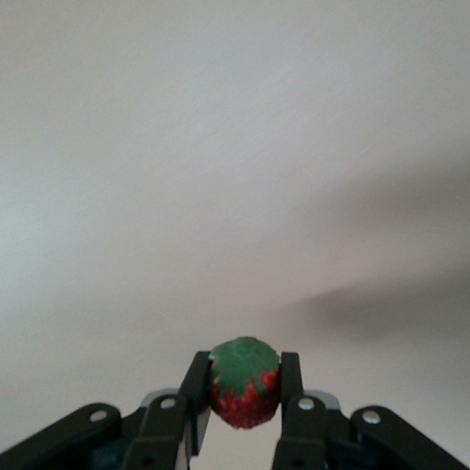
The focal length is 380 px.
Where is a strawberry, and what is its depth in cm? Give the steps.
Pixel: (244, 362)
Edge pixels: (244, 337), (244, 428)
Size in pixels = 428 - 337 = 91 px
True size: about 3.2 cm
Distance from the camera = focal length * true size / size in pixels = 380 * 3.2 / 91 = 13.4 cm
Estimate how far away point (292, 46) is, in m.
0.199
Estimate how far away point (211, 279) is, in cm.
24.4
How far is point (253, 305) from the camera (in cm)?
24.1
